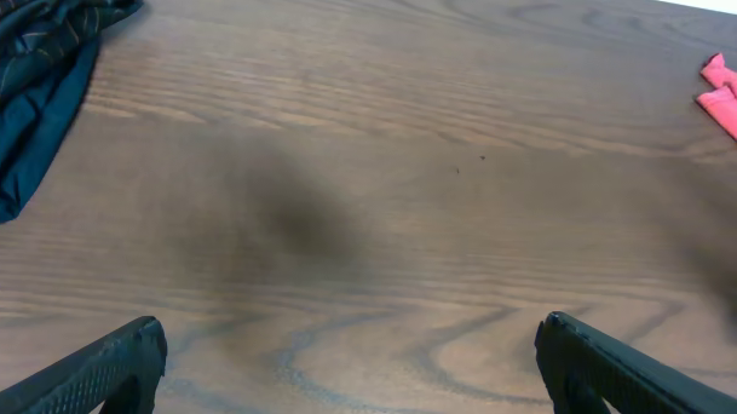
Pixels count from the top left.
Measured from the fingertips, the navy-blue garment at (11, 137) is 340 mm away.
